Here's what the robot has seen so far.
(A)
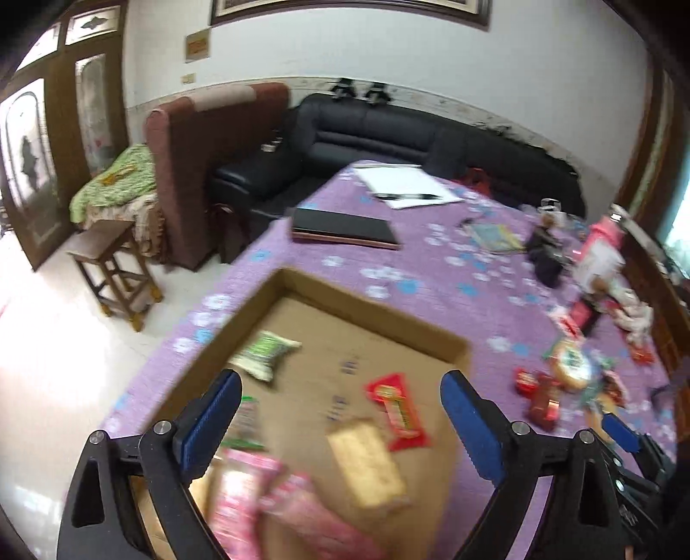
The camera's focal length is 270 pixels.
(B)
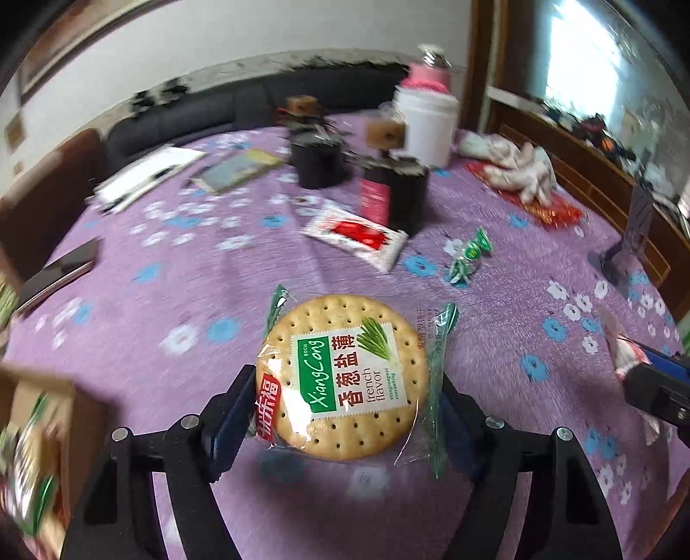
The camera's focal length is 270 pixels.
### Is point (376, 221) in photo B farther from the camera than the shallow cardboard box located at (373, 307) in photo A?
no

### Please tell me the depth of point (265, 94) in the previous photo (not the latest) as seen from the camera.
114.3 centimetres

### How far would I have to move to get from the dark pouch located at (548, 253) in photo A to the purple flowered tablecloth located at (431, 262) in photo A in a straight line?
22.5 centimetres

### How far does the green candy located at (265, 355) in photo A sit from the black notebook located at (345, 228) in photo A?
22.2 centimetres

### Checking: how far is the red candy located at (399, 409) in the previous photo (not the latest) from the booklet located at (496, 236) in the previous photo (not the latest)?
39.7 centimetres

